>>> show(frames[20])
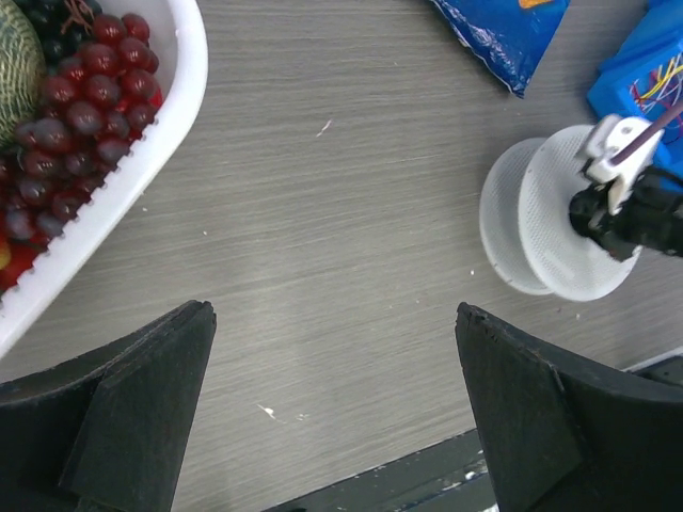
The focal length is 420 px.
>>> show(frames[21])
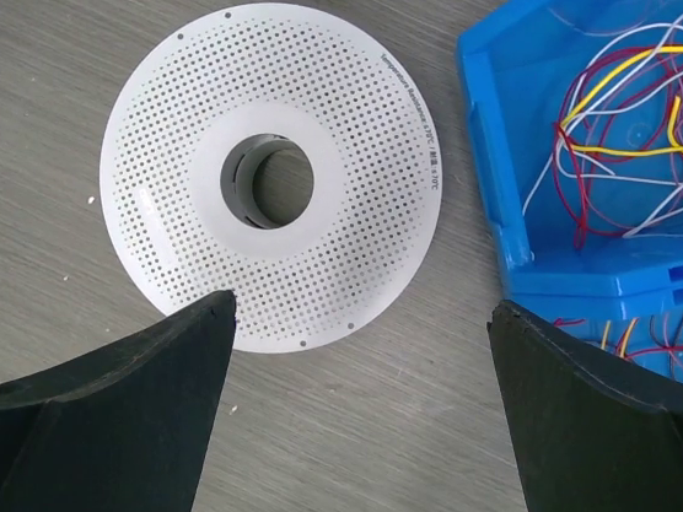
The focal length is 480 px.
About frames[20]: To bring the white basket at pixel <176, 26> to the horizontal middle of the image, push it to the right.
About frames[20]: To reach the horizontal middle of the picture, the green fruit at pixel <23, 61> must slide right.
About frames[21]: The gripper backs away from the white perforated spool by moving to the right.
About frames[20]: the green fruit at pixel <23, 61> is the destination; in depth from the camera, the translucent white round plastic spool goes closer
